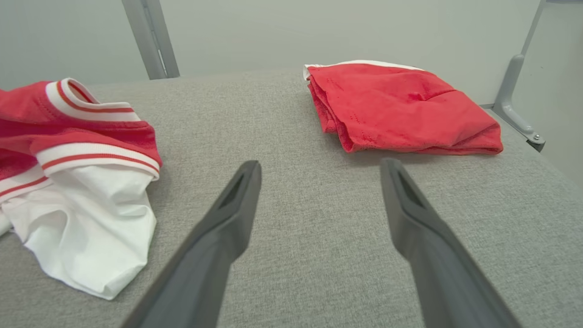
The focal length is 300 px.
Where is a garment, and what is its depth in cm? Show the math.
Pixel: (40, 152)
Edges: (40, 83), (40, 266)
Size in the image = 266 - 83 = 183 px
Real size ≈ 12.0 cm
Depth = focal length · real size / size in the image = 300 · 12.0 / 183 = 19.7 cm
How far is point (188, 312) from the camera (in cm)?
6.1
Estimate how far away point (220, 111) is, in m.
0.333
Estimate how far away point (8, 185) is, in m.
0.218
